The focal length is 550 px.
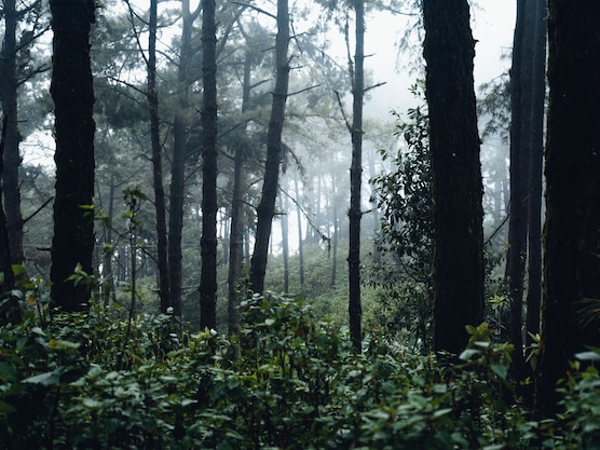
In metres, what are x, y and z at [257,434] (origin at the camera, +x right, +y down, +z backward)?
(-0.23, 1.11, -2.88)

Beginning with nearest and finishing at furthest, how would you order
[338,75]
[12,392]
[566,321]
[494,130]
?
[12,392], [566,321], [494,130], [338,75]

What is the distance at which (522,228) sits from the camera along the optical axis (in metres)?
12.3

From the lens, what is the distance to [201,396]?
3055 mm

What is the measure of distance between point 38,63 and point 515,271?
2146cm

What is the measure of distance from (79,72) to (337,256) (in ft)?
119

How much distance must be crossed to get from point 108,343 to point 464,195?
11.2 feet

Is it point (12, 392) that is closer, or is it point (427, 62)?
point (12, 392)

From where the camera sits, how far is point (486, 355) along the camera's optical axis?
103 inches

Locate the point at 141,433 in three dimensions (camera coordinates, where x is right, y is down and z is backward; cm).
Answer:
(-79, 104, -271)

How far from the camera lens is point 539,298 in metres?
9.63

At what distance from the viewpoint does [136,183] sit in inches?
135

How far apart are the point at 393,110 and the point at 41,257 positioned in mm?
19085

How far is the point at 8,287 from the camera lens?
4.96 meters

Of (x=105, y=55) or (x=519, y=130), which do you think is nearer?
(x=519, y=130)

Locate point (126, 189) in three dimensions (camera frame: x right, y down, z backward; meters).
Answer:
(-1.09, -0.22, -3.42)

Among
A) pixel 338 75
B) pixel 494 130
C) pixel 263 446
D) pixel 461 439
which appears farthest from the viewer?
pixel 338 75

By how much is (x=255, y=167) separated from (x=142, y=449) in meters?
20.4

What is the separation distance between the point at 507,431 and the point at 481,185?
9.58 feet

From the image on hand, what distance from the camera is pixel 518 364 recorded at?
8591 millimetres

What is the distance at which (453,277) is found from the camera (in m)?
5.13

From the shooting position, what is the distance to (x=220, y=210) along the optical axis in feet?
105

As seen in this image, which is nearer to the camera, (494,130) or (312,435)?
(312,435)
